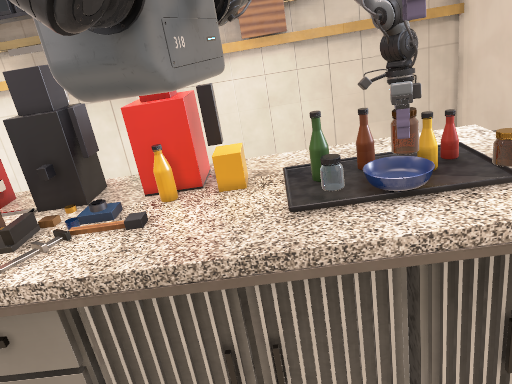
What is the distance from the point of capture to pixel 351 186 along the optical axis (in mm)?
1098

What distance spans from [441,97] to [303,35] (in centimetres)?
105.4

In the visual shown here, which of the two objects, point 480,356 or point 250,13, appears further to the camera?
point 250,13

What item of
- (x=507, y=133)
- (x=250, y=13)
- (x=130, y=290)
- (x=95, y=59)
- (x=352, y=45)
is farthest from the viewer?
(x=352, y=45)

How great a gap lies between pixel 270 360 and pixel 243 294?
189 mm

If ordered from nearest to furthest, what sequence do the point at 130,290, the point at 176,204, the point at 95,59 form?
the point at 95,59
the point at 130,290
the point at 176,204

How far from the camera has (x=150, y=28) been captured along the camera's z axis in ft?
1.785

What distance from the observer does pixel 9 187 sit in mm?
1526

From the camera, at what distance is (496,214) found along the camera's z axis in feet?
2.790

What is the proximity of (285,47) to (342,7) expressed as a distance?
1.419 ft

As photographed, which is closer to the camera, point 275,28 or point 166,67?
point 166,67

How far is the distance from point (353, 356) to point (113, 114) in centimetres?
240.4

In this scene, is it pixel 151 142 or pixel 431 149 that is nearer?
pixel 431 149

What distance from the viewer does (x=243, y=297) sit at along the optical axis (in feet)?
3.246

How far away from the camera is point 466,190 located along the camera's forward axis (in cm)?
98.4

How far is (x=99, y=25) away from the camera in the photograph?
0.491m

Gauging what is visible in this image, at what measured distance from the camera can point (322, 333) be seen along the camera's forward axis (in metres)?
0.998

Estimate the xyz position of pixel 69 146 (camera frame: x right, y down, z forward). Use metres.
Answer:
(-0.602, -0.147, 1.278)

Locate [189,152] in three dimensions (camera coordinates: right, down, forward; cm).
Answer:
(-21.3, -12.7, 127.1)

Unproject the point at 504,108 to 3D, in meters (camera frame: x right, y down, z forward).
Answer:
(1.376, -0.462, 2.193)

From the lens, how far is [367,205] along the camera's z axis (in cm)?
99.4

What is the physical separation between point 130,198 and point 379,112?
201.8 cm

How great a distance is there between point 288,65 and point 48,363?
222.6 cm
